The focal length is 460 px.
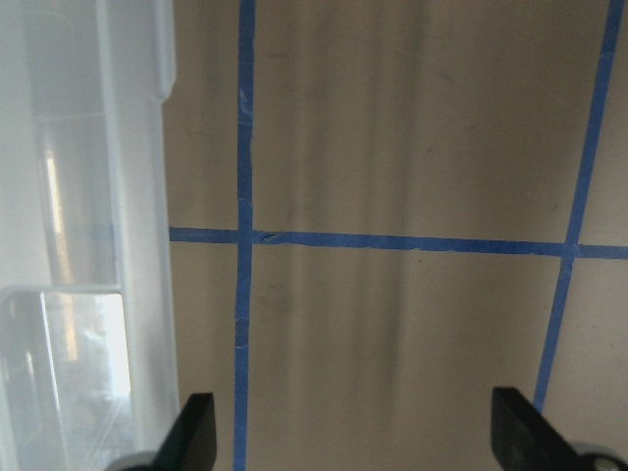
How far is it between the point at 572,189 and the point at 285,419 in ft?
0.89

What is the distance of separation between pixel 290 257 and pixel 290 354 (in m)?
0.08

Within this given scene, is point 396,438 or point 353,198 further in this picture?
point 396,438

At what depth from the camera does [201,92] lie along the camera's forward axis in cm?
29.0

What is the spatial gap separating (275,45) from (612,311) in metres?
0.31

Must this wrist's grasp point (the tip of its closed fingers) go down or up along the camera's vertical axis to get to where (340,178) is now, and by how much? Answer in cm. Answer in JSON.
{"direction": "up", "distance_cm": 9.7}

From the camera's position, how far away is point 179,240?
1.028 feet

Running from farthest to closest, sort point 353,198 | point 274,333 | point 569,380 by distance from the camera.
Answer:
1. point 569,380
2. point 274,333
3. point 353,198

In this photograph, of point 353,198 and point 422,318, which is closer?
point 353,198

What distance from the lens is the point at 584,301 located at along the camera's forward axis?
1.126 ft

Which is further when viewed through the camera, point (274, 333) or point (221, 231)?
point (274, 333)

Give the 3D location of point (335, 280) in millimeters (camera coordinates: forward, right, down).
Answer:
(328, 14, 32)

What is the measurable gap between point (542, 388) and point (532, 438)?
0.927ft

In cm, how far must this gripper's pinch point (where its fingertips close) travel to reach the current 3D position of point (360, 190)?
17.7

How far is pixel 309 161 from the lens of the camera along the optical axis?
30.5 cm

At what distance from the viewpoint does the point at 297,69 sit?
0.29 m

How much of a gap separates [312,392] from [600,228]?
0.799 feet

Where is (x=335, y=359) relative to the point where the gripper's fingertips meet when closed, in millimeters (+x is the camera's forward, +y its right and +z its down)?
(183, 3, 36)

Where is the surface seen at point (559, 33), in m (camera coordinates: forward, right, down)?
(0.294, 0.158, -0.130)

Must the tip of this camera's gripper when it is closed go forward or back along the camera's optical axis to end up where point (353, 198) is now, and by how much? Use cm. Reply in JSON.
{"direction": "forward", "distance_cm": 15.3}

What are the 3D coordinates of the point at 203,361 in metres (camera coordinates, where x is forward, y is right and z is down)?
(0.337, -0.083, 0.093)

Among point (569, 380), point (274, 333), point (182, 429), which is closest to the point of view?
point (182, 429)

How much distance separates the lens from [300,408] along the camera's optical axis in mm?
352

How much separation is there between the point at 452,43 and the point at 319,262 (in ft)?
0.55

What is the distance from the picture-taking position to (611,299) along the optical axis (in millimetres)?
344

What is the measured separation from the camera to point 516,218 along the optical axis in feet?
1.06

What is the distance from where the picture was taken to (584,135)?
311mm
